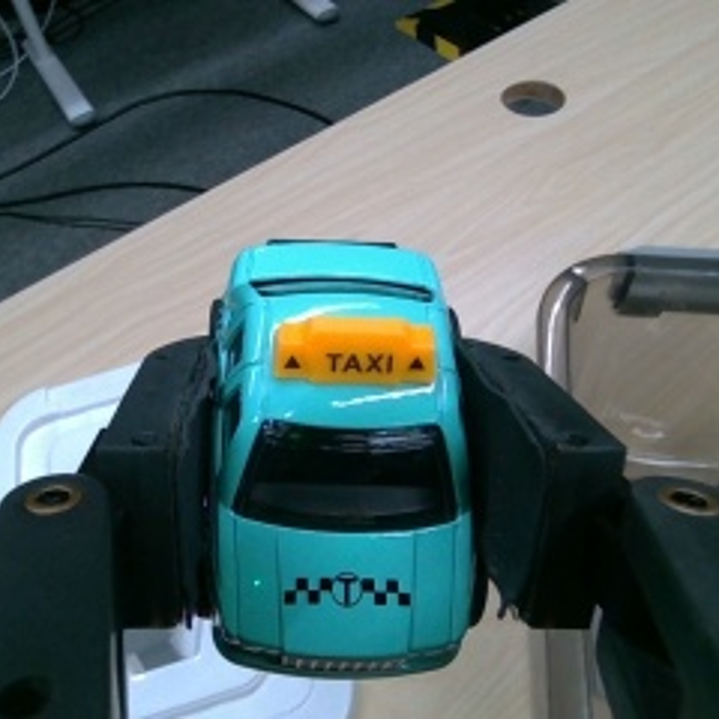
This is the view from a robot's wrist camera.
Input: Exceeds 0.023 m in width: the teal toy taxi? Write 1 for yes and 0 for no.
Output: 1
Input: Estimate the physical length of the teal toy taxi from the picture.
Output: Probably 0.069 m.
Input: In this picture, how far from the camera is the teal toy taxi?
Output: Somewhere near 0.086 m.
